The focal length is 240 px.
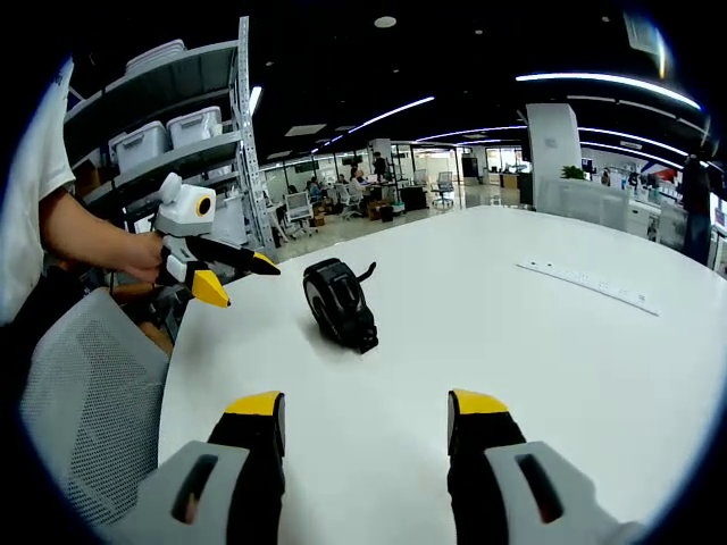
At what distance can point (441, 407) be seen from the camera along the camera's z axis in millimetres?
165

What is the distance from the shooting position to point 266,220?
0.954 meters

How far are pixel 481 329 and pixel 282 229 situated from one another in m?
4.218

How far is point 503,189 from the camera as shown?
4667 mm

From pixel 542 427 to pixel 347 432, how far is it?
151 millimetres

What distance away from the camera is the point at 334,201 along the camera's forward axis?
17.450 ft

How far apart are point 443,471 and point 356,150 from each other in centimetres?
594.2

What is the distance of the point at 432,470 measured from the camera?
117mm

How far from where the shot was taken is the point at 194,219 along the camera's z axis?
0.241 m

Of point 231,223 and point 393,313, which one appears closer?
point 393,313

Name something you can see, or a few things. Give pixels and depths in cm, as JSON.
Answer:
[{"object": "tape measure", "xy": [337, 300], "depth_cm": 23.8}]

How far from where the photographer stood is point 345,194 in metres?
5.021

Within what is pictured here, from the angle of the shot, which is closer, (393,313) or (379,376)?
(379,376)

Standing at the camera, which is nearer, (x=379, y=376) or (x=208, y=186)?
(x=379, y=376)

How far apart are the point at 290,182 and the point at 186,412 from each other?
18.963 ft

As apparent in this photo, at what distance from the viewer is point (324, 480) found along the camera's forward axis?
11.9 cm

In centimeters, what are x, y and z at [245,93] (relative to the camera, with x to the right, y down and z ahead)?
(-51.9, -79.5, 69.4)

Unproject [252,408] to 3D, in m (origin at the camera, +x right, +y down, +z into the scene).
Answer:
(-0.048, 0.054, 0.082)
